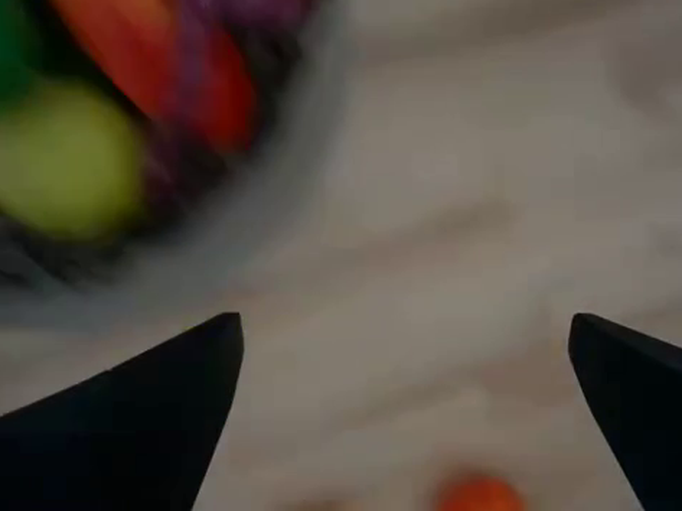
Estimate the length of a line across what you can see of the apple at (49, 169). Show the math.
Actual span ~ 6.8 cm
Opposite edges: (49, 83), (49, 236)
Span in pixels = 236 - 83 = 153 px
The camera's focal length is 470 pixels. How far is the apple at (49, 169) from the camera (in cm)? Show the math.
Distance = focal length * actual span / span in pixels = 470 * 6.8 / 153 = 20.9 cm
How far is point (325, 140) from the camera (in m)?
0.321
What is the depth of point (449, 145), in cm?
34.1
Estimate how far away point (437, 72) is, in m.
0.329
